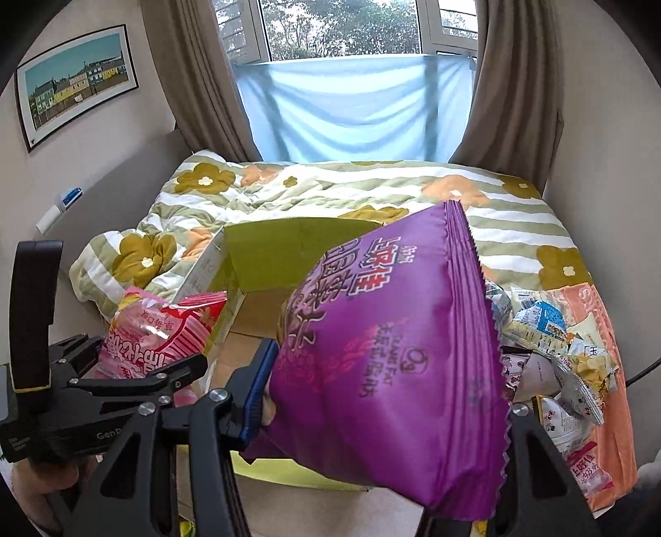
**the spot at pixel column 540, row 280 further from lens than the spot at pixel column 225, row 193
Write 1 for yes and 0 for no.**
0

**What's the distance from my viewpoint to the spot at pixel column 268, row 107?**
Around 115.8 cm.

**What's nearer the camera in this picture, the spot at pixel column 372, row 169 or the spot at pixel column 490, row 191?**
The spot at pixel column 490, row 191.

**What's the depth to the spot at pixel column 213, row 222?**
Around 89.1 cm.

**Could you tell me how far apart the spot at pixel column 372, row 169 and the spot at pixel column 540, row 280 really are?**
Around 79.1 cm.

**How far is the spot at pixel column 225, row 193 to the spot at pixel column 490, row 191?**
Around 112.6 cm.

**How far is the spot at pixel column 268, row 107 located from the spot at pixel column 213, row 222?**
Around 80.3 cm.

